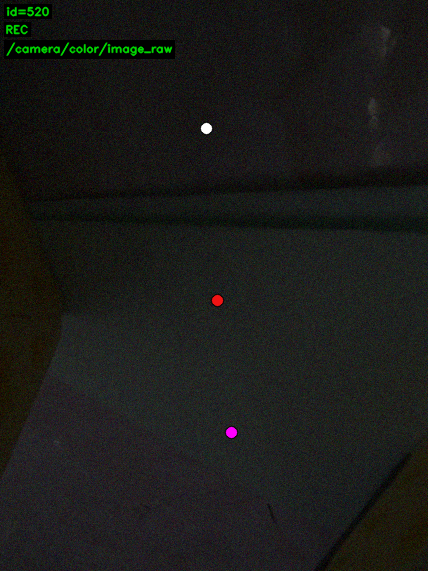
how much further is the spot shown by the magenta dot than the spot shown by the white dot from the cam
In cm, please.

4.0 centimeters.

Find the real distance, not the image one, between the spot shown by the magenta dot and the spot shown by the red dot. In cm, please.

3.9 centimeters.

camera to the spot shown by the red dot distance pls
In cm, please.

7.8 centimeters.

